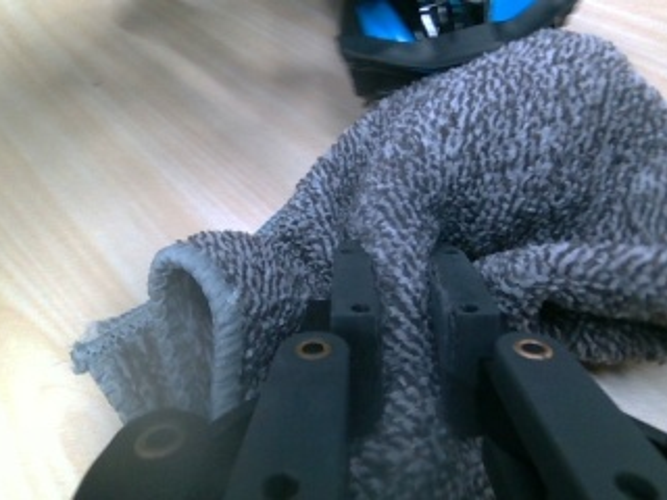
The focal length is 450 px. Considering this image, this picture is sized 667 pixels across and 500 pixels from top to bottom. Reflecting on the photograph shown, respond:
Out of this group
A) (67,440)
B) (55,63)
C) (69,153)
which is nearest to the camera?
(67,440)

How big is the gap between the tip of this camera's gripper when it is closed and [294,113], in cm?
8.0

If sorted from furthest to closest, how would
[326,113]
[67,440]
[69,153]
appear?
[69,153] > [326,113] > [67,440]

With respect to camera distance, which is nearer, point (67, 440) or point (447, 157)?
point (447, 157)

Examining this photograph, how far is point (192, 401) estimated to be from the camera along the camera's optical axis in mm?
91

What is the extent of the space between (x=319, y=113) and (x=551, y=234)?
0.096 m

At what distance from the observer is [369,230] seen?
0.092 m

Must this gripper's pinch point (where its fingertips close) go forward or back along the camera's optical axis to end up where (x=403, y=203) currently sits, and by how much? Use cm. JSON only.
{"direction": "back", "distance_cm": 2.1}

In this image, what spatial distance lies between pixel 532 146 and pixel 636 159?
1.9cm

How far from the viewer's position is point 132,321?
0.100 metres

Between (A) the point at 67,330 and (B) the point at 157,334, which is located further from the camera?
(A) the point at 67,330

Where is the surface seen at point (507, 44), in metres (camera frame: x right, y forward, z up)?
(0.038, 0.097, 0.045)

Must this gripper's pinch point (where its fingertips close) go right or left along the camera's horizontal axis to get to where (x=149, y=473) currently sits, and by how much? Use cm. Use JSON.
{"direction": "left", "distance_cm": 3.6}

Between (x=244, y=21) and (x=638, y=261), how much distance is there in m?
0.176

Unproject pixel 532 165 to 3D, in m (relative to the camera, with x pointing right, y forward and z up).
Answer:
(0.040, 0.088, 0.017)

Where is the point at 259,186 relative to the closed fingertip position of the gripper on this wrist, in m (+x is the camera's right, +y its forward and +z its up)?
(-0.039, 0.040, 0.027)

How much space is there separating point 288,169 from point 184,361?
0.078 metres

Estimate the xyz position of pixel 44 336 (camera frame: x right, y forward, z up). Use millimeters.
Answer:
(-90, 145, -27)

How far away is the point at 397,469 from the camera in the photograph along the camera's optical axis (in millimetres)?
71

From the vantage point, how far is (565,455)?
47 millimetres

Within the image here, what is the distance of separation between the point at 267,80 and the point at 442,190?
0.108m

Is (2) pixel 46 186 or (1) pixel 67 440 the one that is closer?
(1) pixel 67 440

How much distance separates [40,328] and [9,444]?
0.034m

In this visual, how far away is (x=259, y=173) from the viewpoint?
0.154 meters

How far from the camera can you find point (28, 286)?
156mm

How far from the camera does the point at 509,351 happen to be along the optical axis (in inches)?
2.60

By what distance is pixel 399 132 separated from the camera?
0.096 meters
